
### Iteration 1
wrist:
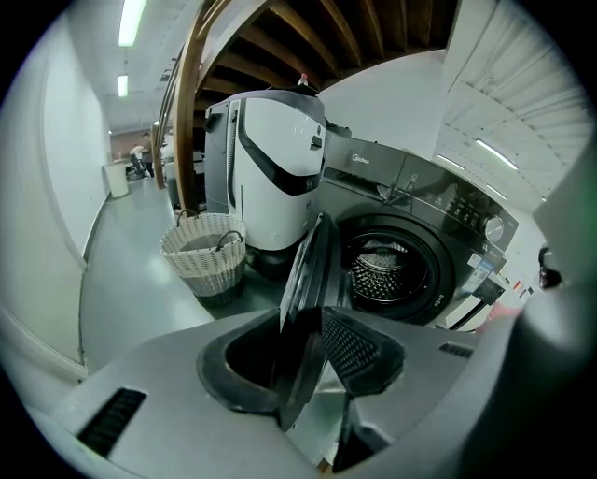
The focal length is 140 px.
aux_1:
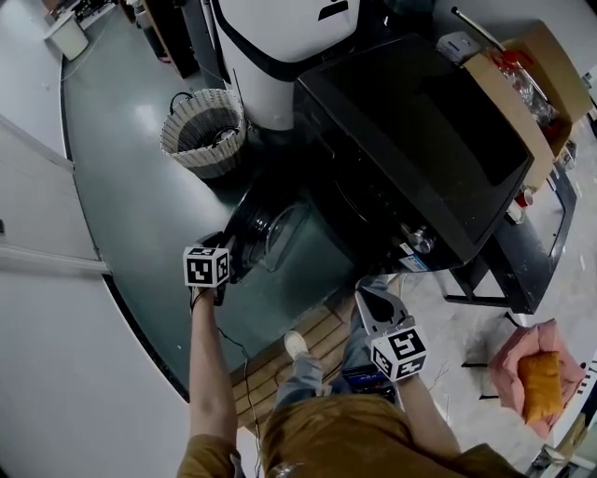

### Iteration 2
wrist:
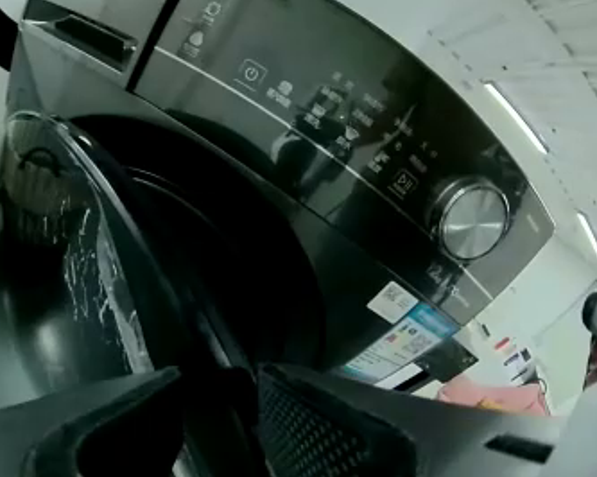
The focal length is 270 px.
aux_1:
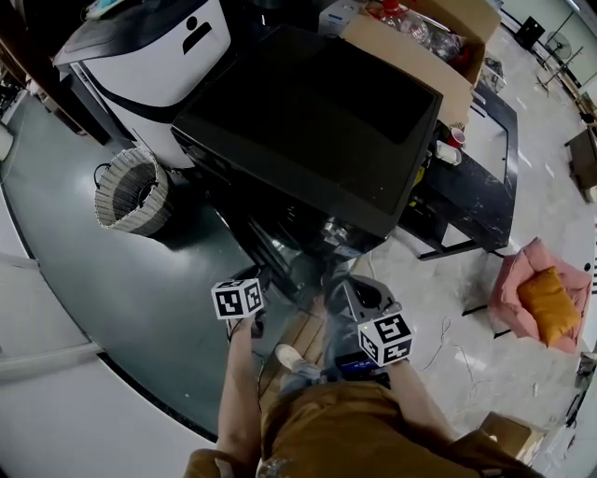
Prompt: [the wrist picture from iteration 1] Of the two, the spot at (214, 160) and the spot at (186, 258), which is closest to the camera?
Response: The spot at (186, 258)

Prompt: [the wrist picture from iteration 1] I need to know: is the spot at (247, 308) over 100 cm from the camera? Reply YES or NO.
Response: NO

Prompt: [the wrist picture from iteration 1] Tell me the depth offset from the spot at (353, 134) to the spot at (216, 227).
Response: -55.3 cm

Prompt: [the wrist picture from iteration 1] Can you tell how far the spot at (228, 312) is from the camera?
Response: 70.7 cm

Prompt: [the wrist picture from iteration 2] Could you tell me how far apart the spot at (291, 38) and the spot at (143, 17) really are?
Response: 11.6 cm

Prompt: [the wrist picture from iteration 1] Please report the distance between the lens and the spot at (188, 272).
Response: 49.5 cm

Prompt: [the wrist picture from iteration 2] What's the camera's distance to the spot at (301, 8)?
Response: 15.8 cm

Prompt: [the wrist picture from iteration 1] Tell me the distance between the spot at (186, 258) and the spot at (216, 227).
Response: 36.6 cm

